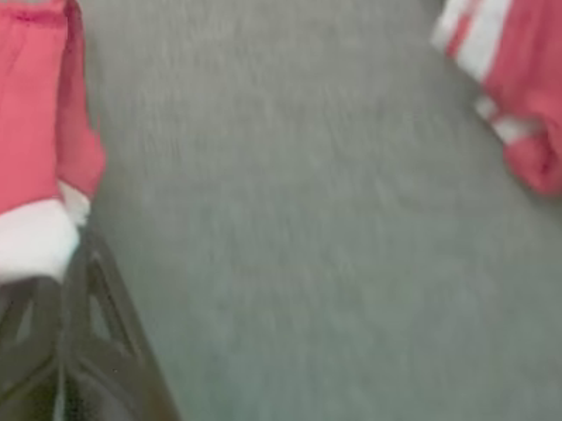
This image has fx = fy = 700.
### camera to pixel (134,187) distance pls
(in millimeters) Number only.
197

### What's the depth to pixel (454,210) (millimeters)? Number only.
205

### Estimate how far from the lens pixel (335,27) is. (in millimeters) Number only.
228

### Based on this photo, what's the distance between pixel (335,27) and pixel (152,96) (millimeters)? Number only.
60

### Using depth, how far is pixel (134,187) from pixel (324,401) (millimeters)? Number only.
75

